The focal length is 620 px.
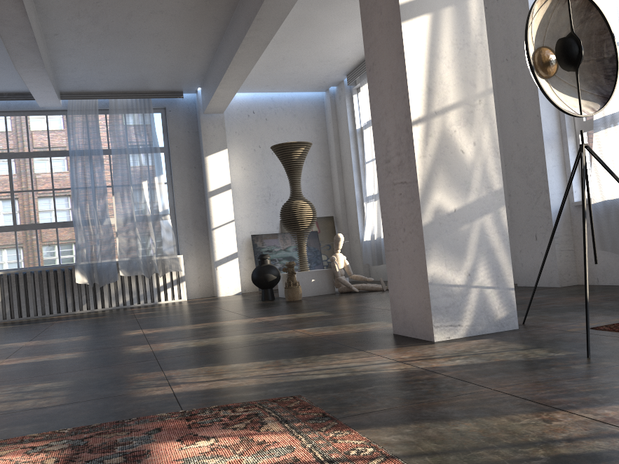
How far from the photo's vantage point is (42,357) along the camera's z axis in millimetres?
4905

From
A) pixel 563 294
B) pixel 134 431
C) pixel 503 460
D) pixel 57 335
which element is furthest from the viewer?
pixel 57 335

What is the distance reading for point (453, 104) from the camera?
3.77m

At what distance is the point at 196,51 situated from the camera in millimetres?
9822

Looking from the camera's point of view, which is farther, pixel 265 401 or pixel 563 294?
pixel 563 294

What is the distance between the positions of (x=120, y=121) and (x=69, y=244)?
2442 mm

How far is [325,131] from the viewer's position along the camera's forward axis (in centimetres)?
1306

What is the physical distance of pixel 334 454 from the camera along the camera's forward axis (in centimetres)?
174

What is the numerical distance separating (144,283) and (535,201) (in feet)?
24.2

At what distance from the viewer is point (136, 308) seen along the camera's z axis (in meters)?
10.8

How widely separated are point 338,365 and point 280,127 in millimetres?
10025

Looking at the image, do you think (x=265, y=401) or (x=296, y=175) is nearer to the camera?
(x=265, y=401)

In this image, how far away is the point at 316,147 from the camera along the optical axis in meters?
13.0

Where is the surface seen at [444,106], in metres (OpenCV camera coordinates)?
(0.81, -0.76, 3.75)

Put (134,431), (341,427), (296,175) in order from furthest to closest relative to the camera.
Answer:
(296,175) > (134,431) > (341,427)

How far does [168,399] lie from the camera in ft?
9.11

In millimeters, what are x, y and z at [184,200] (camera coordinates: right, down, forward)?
(-2434, -617, 12094)

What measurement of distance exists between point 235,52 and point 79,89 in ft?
13.2

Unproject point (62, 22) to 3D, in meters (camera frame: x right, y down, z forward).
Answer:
(-3.25, -2.75, 8.25)

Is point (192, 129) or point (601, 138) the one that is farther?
point (192, 129)

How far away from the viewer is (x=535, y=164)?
6618 mm

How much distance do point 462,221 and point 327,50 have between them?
24.0 feet

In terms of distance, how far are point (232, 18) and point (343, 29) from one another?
5.92 ft
